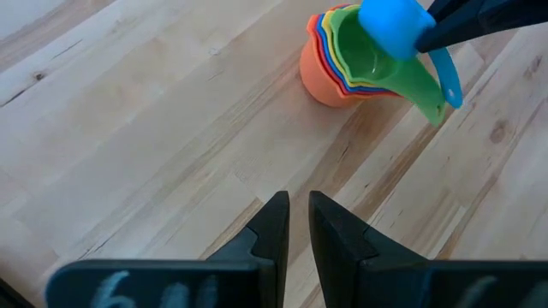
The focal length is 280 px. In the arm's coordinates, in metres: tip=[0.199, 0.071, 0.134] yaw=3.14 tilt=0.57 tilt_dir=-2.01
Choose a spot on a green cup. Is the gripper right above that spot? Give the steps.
Green cup: at (378, 64)
Going straight down, the gripper lands at: (245, 202)
Error right in the picture: about 0.107 m
Error up in the picture: about 0.120 m
Picture right, in the arm's axes = (cos(yaw), sin(yaw)) = (cos(3.14), sin(3.14)) = (-1.000, 0.002)
Picture up, in the arm's axes = (-sin(yaw), cos(yaw)) = (-0.002, -1.000)
Move = error right * picture right + error up * picture up = 0.107 * (-1.000, 0.002) + 0.120 * (-0.002, -1.000) = (-0.107, -0.120) m
New position = tip + move = (0.199, 0.071) + (-0.107, -0.120) = (0.092, -0.049) m
Length of the move = sqrt((-0.107)^2 + (-0.120)^2) = 0.161 m
Lined up (within 0.02 m)? 0.161 >= 0.02, so no
